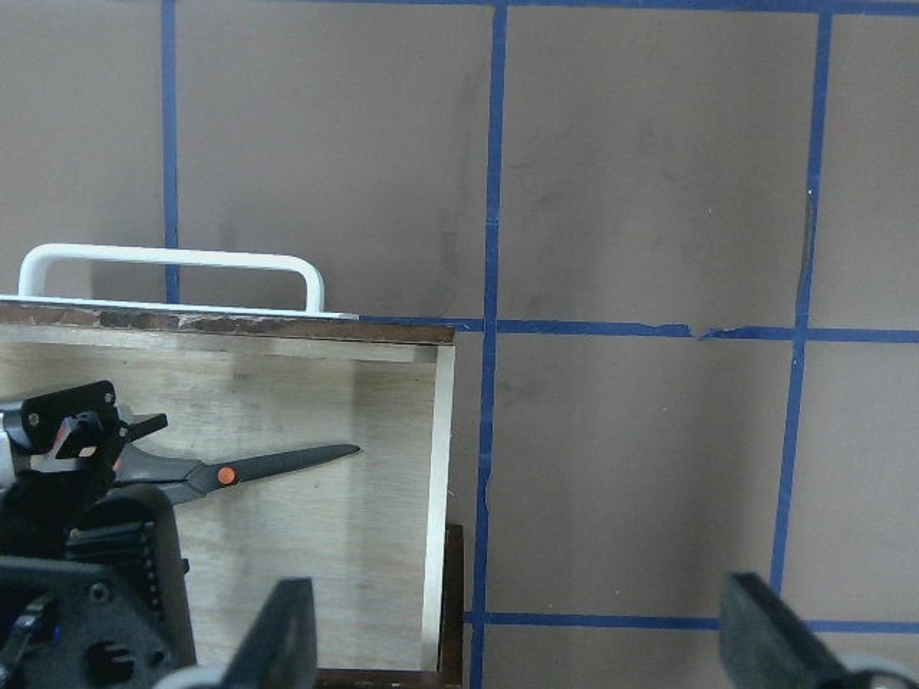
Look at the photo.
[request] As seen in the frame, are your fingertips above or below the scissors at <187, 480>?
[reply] Below.
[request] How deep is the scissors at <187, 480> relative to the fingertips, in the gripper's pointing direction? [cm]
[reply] 22.5 cm.
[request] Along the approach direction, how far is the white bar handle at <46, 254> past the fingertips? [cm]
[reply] 21.5 cm.
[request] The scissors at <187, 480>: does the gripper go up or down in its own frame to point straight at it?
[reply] Down.
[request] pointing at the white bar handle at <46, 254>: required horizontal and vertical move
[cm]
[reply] Left by 24.2 cm, up by 8.9 cm.
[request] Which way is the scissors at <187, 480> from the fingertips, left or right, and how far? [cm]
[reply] Left by 17.3 cm.
